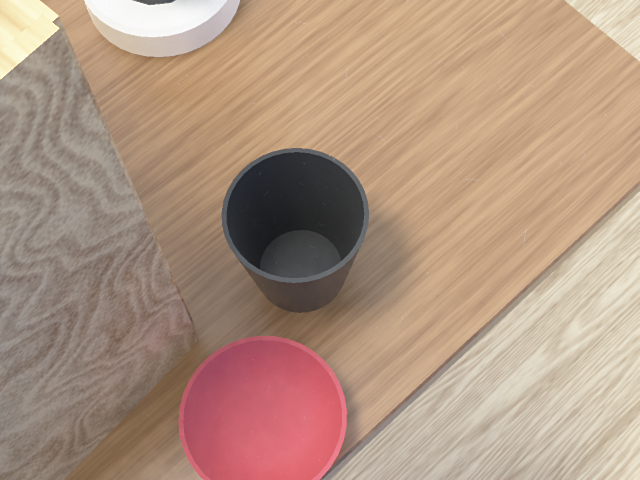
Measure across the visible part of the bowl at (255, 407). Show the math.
Physical size ≈ 10.6 cm
Edges: (180, 407), (345, 407)
Apparent size = 345 − 180 = 165 px
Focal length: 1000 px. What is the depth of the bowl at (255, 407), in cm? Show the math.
Distance = focal length × physical size / apparent size = 1000 × 10.6 / 165 = 64.2 cm
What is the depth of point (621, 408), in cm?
161.5
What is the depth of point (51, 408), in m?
0.557
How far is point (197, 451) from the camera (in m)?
0.637
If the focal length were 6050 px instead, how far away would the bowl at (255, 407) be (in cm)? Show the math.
Distance = focal length × physical size / apparent size = 6050 × 10.6 / 165 = 388.7 cm
